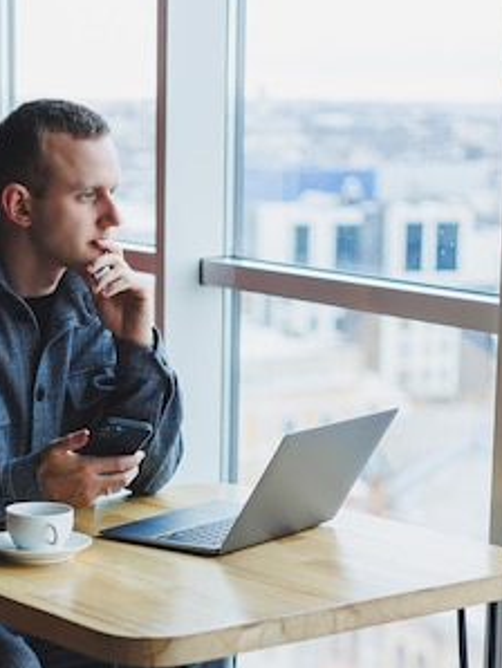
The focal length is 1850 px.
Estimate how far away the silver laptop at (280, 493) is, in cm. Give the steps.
Edges: (139, 545), (398, 409)
True span ~ 38.5 cm
Span in the image = sqrt((398 - 139)**2 + (545 - 409)**2) = 293 px
Depth = focal length * true span / span in the image = 1850 * 38.5 / 293 = 243.1 cm
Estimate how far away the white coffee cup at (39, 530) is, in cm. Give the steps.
Edges: (5, 526), (73, 526)
True span ~ 8.6 cm
Span in the image = 73 - 5 = 68 px
Depth = focal length * true span / span in the image = 1850 * 8.6 / 68 = 234.0 cm
